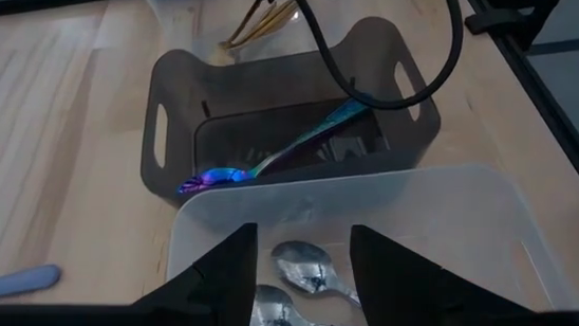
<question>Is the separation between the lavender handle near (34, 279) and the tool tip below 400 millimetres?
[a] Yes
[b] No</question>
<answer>[a]</answer>
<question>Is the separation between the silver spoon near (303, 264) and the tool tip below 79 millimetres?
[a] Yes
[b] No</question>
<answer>[b]</answer>
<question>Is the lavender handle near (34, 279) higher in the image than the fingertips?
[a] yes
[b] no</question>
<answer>[b]</answer>
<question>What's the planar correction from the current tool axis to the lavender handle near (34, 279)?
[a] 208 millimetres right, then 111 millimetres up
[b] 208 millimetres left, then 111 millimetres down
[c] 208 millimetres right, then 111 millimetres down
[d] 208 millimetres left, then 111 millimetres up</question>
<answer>[b]</answer>
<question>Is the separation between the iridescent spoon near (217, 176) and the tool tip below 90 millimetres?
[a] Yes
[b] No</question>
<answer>[b]</answer>
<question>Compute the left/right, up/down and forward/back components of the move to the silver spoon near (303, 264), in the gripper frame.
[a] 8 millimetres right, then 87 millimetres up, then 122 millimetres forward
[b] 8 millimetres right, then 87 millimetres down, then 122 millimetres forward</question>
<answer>[b]</answer>
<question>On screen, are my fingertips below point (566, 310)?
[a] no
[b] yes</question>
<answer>[a]</answer>
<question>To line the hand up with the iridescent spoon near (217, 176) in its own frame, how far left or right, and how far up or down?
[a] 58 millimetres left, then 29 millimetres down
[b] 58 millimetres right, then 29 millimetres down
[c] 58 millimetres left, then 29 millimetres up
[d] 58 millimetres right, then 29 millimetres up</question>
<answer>[a]</answer>
